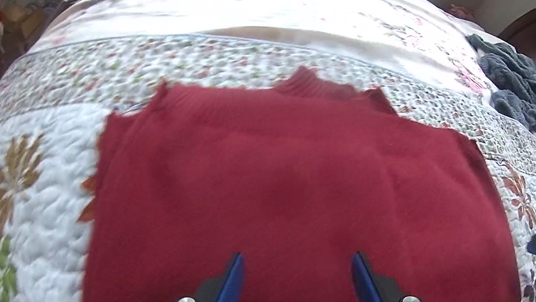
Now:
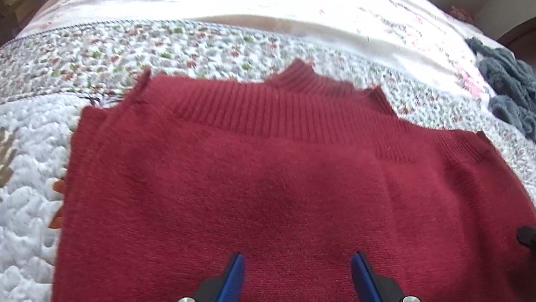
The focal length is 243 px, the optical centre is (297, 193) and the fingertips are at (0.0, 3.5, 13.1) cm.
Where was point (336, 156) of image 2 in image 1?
[340, 153]
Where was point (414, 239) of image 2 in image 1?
[416, 227]
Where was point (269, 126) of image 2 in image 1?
[278, 128]
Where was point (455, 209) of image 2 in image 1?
[456, 200]
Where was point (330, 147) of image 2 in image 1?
[334, 144]
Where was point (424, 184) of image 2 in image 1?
[425, 177]
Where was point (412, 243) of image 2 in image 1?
[414, 231]
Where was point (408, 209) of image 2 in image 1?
[410, 199]
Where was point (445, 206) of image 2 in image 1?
[446, 197]
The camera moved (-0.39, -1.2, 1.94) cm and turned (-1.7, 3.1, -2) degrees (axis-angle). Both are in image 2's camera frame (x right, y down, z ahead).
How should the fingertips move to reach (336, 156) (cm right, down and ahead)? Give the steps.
Same point in image 1: (340, 153)
Lens distortion: small
With the camera's turn undone = (340, 153) rotated by (1.7, -3.1, 2) degrees = (328, 147)
Shift in y = 147 − 156 = -9 px, too small to triangulate
Estimated depth ≈ 20.2 cm
Right of the camera = (x − centre x) × depth / focal length = (336 − 297) × 20.2 / 243 = 3.2 cm
Down from the camera = (y − centre y) × depth / focal length = (156 − 193) × 20.2 / 243 = -3.1 cm
Offset = (right, down, depth) − fingertips = (3.2, -3.1, 20.2) − (0.0, 3.5, 13.1) = (3.2, -6.6, 7.1) cm
If I closed now, would that point be between the fingertips? no
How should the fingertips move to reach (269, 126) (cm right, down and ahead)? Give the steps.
Same point in image 1: (278, 128)
Lens distortion: small
With the camera's turn undone = (278, 128) rotated by (1.7, -3.1, 2) degrees = (267, 119)
Shift in y = 119 − 126 = -7 px, too small to triangulate
Estimated depth ≈ 20.3 cm
Right of the camera = (x − centre x) × depth / focal length = (269 − 297) × 20.3 / 243 = -2.3 cm
Down from the camera = (y − centre y) × depth / focal length = (126 − 193) × 20.3 / 243 = -5.6 cm
Offset = (right, down, depth) − fingertips = (-2.3, -5.6, 20.3) − (0.0, 3.5, 13.1) = (-2.3, -9.1, 7.2) cm
If I closed now, would that point be between the fingertips? no
